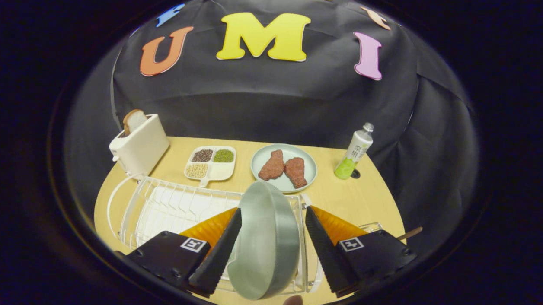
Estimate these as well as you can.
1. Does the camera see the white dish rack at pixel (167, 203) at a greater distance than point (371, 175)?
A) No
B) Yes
A) No
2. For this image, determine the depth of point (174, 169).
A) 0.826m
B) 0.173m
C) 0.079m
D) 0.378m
D) 0.378m
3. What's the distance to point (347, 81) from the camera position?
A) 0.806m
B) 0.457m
B) 0.457m
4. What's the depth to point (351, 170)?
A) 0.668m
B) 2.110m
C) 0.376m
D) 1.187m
C) 0.376m
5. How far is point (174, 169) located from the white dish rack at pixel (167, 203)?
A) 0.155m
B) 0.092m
A) 0.155m
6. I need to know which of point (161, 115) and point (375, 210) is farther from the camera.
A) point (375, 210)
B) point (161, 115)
B) point (161, 115)
